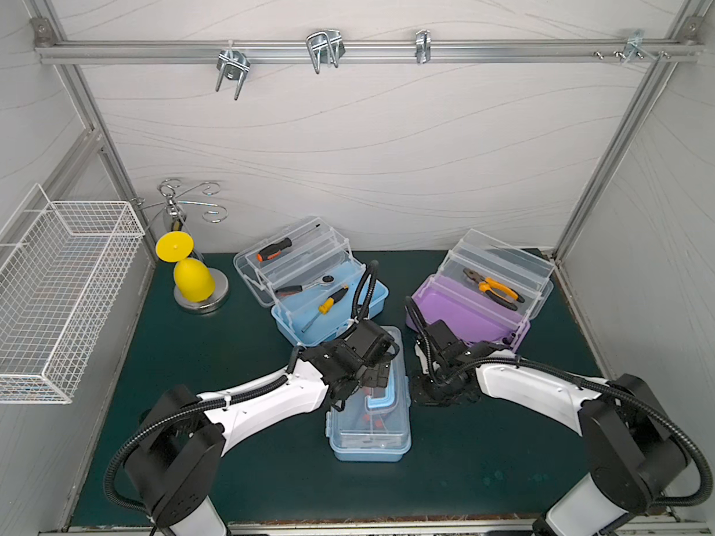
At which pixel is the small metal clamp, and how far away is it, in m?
(423, 51), 0.798 m
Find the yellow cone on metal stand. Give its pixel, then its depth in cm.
(198, 288), 97.1 cm
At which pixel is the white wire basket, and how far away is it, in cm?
(36, 317), 70.0 cm
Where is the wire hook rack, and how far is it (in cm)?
(171, 205), 91.7 cm
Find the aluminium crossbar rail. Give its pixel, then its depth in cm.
(46, 50), 77.8 cm
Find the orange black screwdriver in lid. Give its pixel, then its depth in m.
(272, 252), 1.030 m
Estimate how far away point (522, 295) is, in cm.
101.6
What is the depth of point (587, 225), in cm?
115.9
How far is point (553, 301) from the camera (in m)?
1.078
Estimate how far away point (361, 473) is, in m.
0.847
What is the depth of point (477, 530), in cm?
79.0
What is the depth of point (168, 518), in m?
0.442
